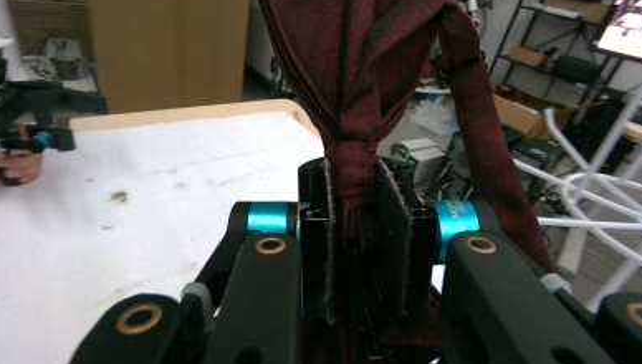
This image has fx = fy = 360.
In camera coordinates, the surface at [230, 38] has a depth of 192 centimetres.
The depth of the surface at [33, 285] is 32 centimetres.
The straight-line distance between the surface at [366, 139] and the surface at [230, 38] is 203 centimetres.
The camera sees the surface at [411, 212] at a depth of 8 centimetres.
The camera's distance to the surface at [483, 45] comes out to 310 centimetres.
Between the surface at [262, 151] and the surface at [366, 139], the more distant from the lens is the surface at [262, 151].
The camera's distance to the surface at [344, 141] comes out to 11 centimetres.
